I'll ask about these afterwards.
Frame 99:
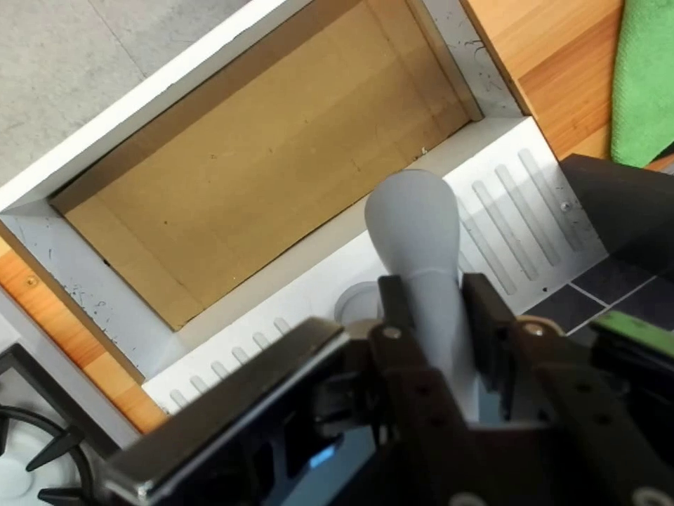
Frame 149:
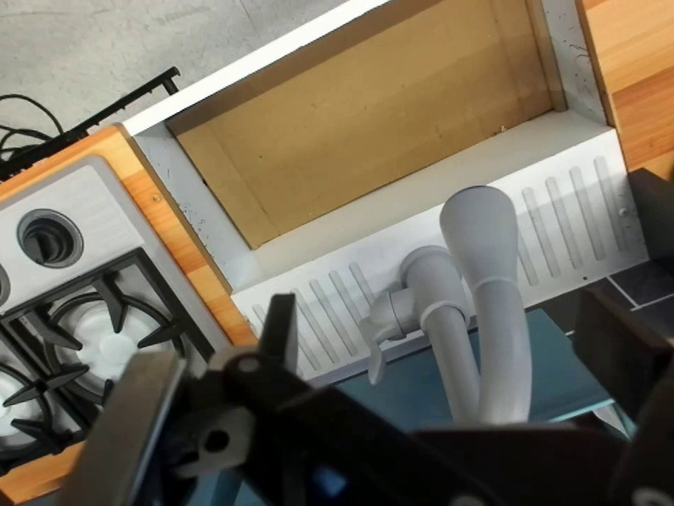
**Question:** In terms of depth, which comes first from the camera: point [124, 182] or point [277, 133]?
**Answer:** Point [124, 182]

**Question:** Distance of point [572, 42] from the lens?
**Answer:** ~376 mm

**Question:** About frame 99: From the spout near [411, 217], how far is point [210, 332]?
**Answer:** ~227 mm

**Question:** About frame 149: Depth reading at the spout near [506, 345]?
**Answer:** ~230 mm

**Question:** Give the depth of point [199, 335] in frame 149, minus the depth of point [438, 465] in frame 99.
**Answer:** 343 mm

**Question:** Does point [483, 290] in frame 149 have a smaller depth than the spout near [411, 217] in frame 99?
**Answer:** No

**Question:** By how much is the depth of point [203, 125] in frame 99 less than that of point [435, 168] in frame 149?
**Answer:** 66 mm

